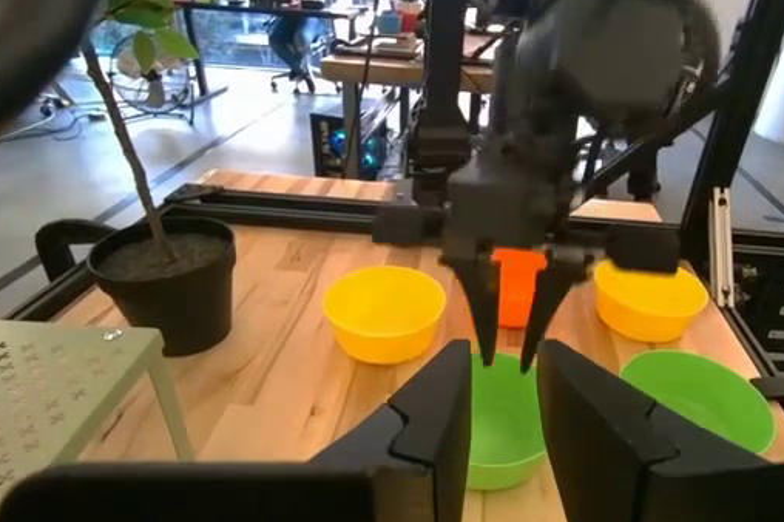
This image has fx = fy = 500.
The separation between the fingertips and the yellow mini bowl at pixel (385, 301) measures 44 cm.
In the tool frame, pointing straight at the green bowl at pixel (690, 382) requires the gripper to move down.
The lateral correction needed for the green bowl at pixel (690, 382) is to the right.
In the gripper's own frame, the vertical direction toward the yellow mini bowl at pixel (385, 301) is down.
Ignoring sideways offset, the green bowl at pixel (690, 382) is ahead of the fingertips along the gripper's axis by 29 cm.
